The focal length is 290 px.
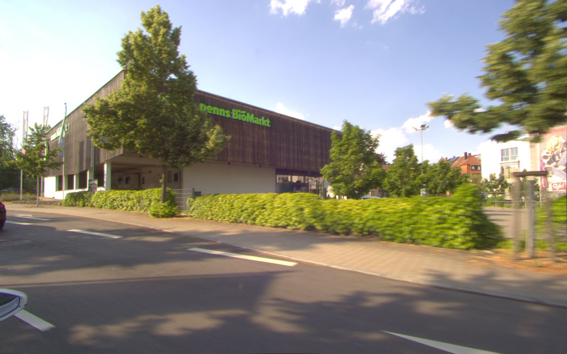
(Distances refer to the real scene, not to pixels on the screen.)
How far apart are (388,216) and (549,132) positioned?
11.1 feet

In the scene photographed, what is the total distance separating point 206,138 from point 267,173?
74.4ft

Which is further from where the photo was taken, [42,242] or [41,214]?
[41,214]

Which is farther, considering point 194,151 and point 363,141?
point 363,141

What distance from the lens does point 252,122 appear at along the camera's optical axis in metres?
27.5

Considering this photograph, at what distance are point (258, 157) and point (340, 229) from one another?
20658mm

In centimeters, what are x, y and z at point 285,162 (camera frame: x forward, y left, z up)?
(3079, -17, 203)

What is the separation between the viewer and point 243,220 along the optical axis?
10.6 meters

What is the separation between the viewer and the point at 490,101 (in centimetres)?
612

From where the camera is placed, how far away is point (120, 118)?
11386 mm

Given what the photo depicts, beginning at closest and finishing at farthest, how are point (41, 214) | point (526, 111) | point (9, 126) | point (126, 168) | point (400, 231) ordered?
1. point (526, 111)
2. point (400, 231)
3. point (41, 214)
4. point (126, 168)
5. point (9, 126)

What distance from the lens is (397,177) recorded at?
2468 centimetres

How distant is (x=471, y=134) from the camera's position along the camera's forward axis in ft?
19.7

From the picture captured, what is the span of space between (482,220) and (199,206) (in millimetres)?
10229

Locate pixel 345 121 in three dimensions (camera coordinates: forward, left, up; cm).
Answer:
(1838, -394, 371)

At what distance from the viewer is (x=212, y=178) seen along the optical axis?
28.8m

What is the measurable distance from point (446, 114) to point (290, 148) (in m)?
26.2

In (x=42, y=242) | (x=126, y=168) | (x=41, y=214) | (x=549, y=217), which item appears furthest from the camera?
(x=126, y=168)

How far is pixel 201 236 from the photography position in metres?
8.51

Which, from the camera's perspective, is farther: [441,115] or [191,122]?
[191,122]

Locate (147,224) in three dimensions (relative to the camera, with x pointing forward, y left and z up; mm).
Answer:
(11009, 5163, -1544)

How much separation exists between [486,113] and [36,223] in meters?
15.4

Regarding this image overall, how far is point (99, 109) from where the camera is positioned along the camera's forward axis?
10807 millimetres
